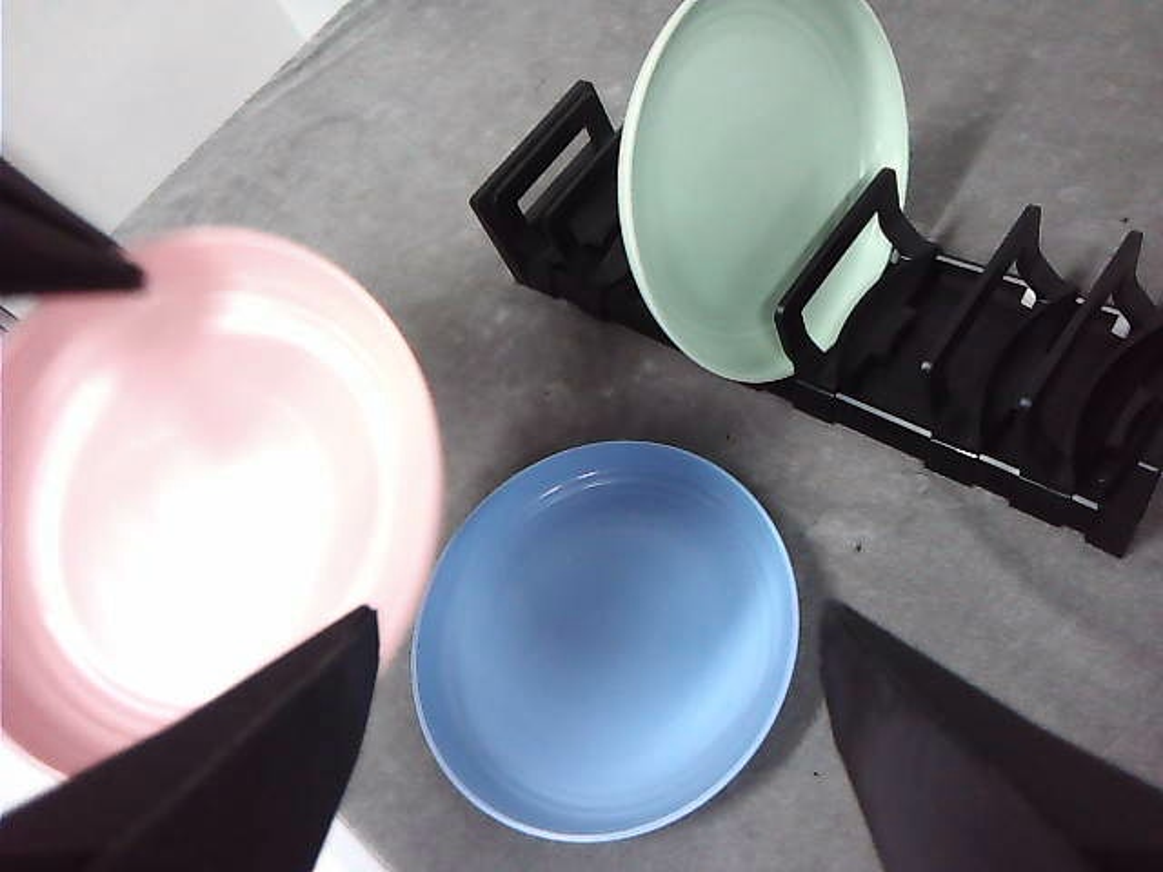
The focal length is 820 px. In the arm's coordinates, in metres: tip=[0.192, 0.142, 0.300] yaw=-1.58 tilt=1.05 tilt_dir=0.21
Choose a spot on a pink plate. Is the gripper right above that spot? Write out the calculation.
Pink plate: at (224, 440)
Going straight down, the gripper lands: below the image
Error right in the image ≈ -0.185 m
Error up in the image ≈ 0.139 m
Image right, in the arm's axes = (cos(yaw), sin(yaw)) = (cos(-1.58), sin(-1.58)) = (-0.009, -1.000)
Image up, in the arm's axes = (-sin(yaw), cos(yaw)) = (1.000, -0.009)
Move = error right × image right + error up × image up = -0.185 × (-0.009, -1.000) + 0.139 × (1.000, -0.009) = (0.141, 0.184) m
Goal = tip + move = (0.192, 0.142) + (0.141, 0.184) = (0.333, 0.326) m
Length of the move = √(0.141² + 0.184²) = 0.232 m
Lined up (within 0.02 m)? 0.232 ≥ 0.02, so no
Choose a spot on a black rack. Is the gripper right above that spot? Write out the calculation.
Black rack: at (1036, 436)
Going straight down, the gripper lands: below the image
Error right in the image ≈ 0.118 m
Error up in the image ≈ 0.162 m
Image right, in the arm's axes = (cos(yaw), sin(yaw)) = (cos(-1.58), sin(-1.58)) = (-0.009, -1.000)
Image up, in the arm's axes = (-sin(yaw), cos(yaw)) = (1.000, -0.009)
Move = error right × image right + error up × image up = 0.118 × (-0.009, -1.000) + 0.162 × (1.000, -0.009) = (0.161, -0.119) m
Goal = tip + move = (0.192, 0.142) + (0.161, -0.119) = (0.353, 0.023) m
Length of the move = √(0.161² + (-0.119)²) = 0.200 m
Lined up (within 0.02 m)? 0.200 ≥ 0.02, so no
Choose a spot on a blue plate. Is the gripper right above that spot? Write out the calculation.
Blue plate: at (607, 631)
Going straight down, the gripper lands: below the image
Error right in the image ≈ -0.092 m
Error up in the image ≈ 0.119 m
Image right, in the arm's axes = (cos(yaw), sin(yaw)) = (cos(-1.58), sin(-1.58)) = (-0.009, -1.000)
Image up, in the arm's axes = (-sin(yaw), cos(yaw)) = (1.000, -0.009)
Move = error right × image right + error up × image up = -0.092 × (-0.009, -1.000) + 0.119 × (1.000, -0.009) = (0.120, 0.091) m
Goal = tip + move = (0.192, 0.142) + (0.120, 0.091) = (0.312, 0.233) m
Length of the move = √(0.120² + 0.091²) = 0.151 m
Lined up (within 0.02 m)? 0.151 ≥ 0.02, so no
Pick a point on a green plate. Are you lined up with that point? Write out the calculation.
Green plate: at (765, 113)
Going straight down, the gripper lands: below the image
Error right in the image ≈ 0.037 m
Error up in the image ≈ 0.326 m
Image right, in the arm's axes = (cos(yaw), sin(yaw)) = (cos(-1.58), sin(-1.58)) = (-0.009, -1.000)
Image up, in the arm's axes = (-sin(yaw), cos(yaw)) = (1.000, -0.009)
Move = error right × image right + error up × image up = 0.037 × (-0.009, -1.000) + 0.326 × (1.000, -0.009) = (0.326, -0.040) m
Goal = tip + move = (0.192, 0.142) + (0.326, -0.040) = (0.518, 0.102) m
Length of the move = √(0.326² + (-0.040)²) = 0.328 m
Lined up (within 0.02 m)? 0.328 ≥ 0.02, so no
